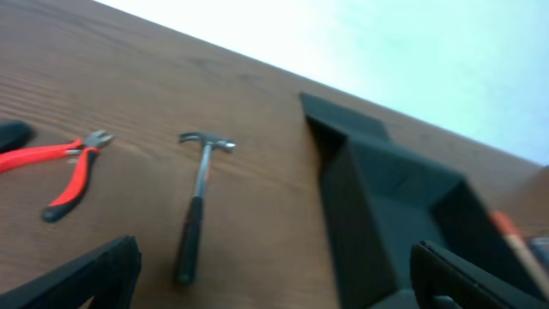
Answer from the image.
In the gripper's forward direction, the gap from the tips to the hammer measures 244 millimeters.
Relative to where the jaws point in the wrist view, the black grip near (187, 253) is 105 millimeters down.
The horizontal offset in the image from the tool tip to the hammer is 79 millimeters left.
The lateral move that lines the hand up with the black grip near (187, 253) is 74 millimeters left.
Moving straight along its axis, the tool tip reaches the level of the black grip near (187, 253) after 102 millimeters.
